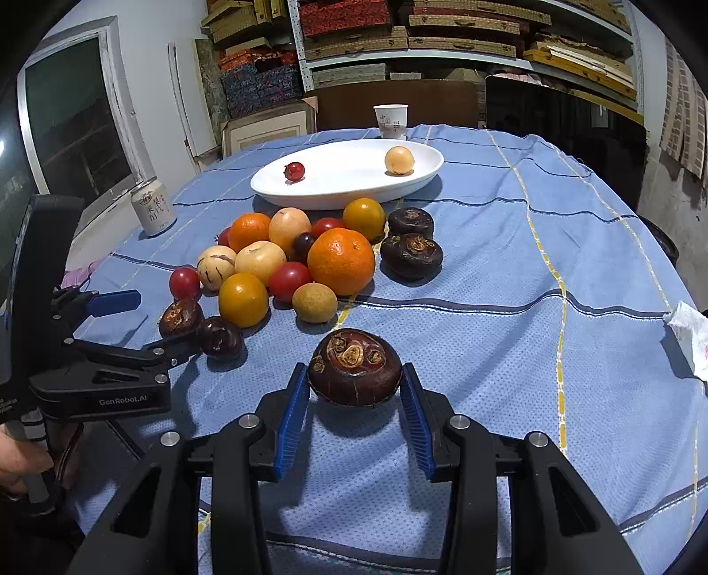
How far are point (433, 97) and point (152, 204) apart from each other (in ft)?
4.21

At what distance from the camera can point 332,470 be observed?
110 mm

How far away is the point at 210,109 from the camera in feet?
3.96

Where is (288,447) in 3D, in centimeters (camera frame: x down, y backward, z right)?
(4.5, -7.4, -2.1)

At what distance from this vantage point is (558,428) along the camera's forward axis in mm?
102

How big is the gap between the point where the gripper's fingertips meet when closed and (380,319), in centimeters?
5.7

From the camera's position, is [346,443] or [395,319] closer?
[346,443]

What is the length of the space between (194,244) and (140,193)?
0.17 metres

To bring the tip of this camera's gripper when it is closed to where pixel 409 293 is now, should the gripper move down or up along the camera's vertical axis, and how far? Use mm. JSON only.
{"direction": "up", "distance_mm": 42}

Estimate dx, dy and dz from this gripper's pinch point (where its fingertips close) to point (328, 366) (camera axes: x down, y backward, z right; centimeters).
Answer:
(-1.0, 1.9, -1.2)

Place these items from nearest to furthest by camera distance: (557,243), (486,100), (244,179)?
(557,243) < (244,179) < (486,100)

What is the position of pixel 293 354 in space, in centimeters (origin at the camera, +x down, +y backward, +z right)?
(3.3, -16.6, -3.9)

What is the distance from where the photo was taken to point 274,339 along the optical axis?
176mm

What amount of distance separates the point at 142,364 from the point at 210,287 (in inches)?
4.37

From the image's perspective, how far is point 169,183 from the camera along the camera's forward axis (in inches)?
45.39

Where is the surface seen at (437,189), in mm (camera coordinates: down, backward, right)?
(-138, -306, 101)

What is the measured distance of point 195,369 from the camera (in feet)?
0.54

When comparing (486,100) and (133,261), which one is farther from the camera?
(486,100)

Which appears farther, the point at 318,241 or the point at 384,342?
the point at 318,241

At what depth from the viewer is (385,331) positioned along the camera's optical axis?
170 millimetres

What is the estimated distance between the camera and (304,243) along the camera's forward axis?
205mm

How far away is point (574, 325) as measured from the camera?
14.2 cm

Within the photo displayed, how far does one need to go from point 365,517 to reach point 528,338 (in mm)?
128

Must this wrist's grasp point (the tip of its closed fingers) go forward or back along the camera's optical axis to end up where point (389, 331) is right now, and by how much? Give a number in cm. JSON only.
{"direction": "forward", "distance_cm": 4.0}

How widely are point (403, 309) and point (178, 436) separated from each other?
149 millimetres

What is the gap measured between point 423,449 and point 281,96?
175.7 cm

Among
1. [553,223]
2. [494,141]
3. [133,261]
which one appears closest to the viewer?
[553,223]
